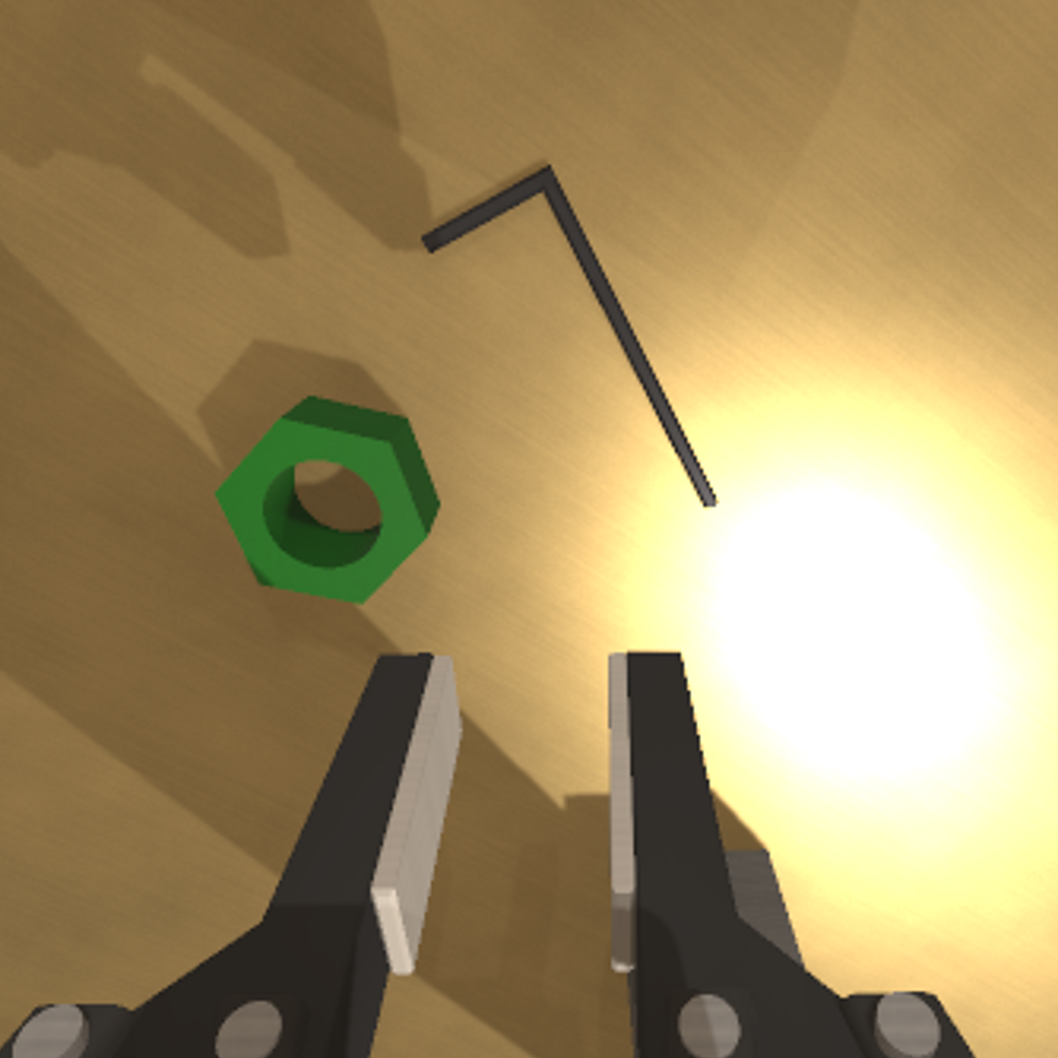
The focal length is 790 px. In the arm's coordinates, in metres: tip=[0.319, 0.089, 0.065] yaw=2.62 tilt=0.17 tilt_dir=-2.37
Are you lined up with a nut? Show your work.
Nut: pixel (305, 540)
Where the gripper would land: (546, 472)
Error right in the picture ≈ -0.055 m
Error up in the picture ≈ -0.011 m
Picture right, in the arm's axes = (cos(yaw), sin(yaw)) = (cos(2.62), sin(2.62)) = (-0.867, 0.498)
Picture up, in the arm's axes = (-sin(yaw), cos(yaw)) = (-0.498, -0.867)
Move = error right * picture right + error up * picture up = -0.055 * (-0.867, 0.498) + (-0.011) * (-0.498, -0.867) = (0.053, -0.018) m
Target = tip + move = (0.319, 0.089) + (0.053, -0.018) = (0.372, 0.071) m
Length of the move = sqrt(0.053^2 + (-0.018)^2) = 0.056 m
Lined up (within 0.02 m)? 0.056 >= 0.02, so no
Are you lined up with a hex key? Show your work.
Hex key: pixel (603, 293)
Where the gripper would land: (546, 472)
Error right in the picture ≈ 0.014 m
Error up in the picture ≈ 0.042 m
Picture right, in the arm's axes = (cos(yaw), sin(yaw)) = (cos(2.62), sin(2.62)) = (-0.867, 0.498)
Picture up, in the arm's axes = (-sin(yaw), cos(yaw)) = (-0.498, -0.867)
Move = error right * picture right + error up * picture up = 0.014 * (-0.867, 0.498) + 0.042 * (-0.498, -0.867) = (-0.033, -0.029) m
Target = tip + move = (0.319, 0.089) + (-0.033, -0.029) = (0.286, 0.060) m
Length of the move = sqrt((-0.033)^2 + (-0.029)^2) = 0.044 m
Lined up (within 0.02 m)? 0.044 >= 0.02, so no
